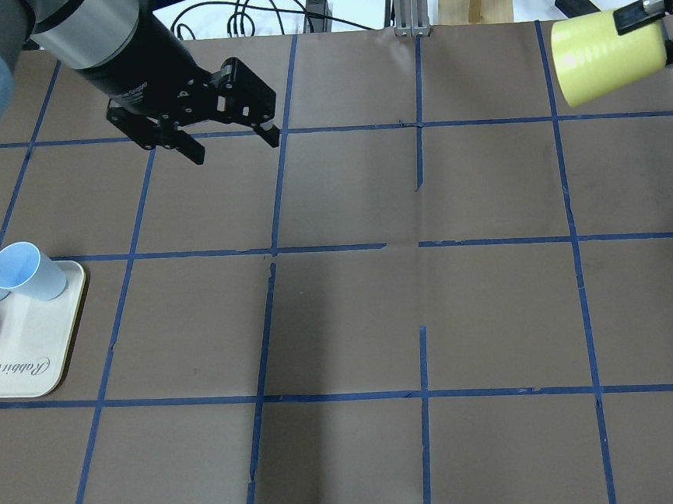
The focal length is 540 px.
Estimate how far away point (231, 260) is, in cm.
89.4
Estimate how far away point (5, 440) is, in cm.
79.7
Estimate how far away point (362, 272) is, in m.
0.868
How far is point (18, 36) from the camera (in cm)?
31.6
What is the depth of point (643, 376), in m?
0.777
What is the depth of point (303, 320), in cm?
83.9
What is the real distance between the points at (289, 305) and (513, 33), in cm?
67.4
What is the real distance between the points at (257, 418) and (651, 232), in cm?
67.0
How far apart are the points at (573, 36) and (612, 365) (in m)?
0.500
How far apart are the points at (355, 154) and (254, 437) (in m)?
0.491
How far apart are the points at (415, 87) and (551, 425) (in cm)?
63.4
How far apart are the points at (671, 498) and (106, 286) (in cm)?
89.5
